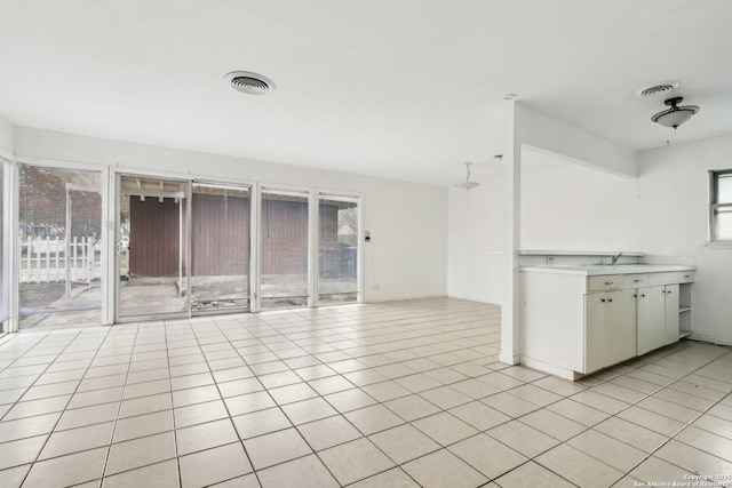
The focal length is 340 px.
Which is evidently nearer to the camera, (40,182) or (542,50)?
(542,50)

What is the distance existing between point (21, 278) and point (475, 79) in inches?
228

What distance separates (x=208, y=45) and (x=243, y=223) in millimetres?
3604

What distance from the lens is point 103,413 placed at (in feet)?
7.59

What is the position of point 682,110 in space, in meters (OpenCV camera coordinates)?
(2.90, -1.23, 3.13)

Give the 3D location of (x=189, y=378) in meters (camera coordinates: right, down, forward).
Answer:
(-1.51, 1.16, 2.91)

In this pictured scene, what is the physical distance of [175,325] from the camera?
485 centimetres

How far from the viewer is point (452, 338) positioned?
14.0 ft

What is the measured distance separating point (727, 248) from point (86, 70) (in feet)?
22.8

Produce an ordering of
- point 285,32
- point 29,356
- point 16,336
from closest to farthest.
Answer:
point 285,32 < point 29,356 < point 16,336

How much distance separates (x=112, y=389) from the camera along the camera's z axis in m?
2.69

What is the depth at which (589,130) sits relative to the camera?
13.5ft

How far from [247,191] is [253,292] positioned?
5.61 ft

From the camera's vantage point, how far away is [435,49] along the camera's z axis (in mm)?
2494

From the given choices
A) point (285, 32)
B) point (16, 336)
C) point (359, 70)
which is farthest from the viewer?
point (16, 336)

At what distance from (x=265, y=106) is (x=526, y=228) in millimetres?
5107

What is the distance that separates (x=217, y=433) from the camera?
2072 mm

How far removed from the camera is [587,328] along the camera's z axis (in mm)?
2916

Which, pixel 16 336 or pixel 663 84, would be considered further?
pixel 16 336

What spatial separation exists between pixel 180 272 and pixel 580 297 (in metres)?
5.33

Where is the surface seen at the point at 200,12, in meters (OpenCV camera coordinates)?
(-1.03, -1.45, 2.12)

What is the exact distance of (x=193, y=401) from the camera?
8.18 ft

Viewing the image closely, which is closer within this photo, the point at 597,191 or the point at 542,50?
the point at 542,50
